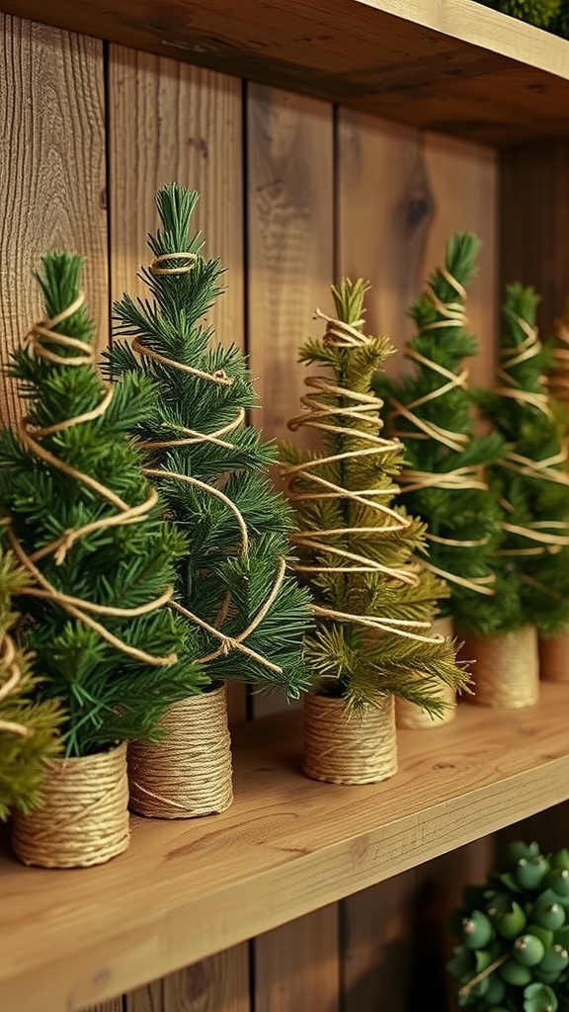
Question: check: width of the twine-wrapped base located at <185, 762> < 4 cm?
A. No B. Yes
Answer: A

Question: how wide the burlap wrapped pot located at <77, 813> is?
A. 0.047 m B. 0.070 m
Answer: A

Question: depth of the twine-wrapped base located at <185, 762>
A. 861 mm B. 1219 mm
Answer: A

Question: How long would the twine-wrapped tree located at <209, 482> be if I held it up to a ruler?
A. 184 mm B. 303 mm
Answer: B

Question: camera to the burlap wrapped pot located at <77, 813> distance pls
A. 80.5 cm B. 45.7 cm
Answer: A

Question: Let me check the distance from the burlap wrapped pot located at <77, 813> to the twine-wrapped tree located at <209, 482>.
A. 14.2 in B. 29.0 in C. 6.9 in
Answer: C

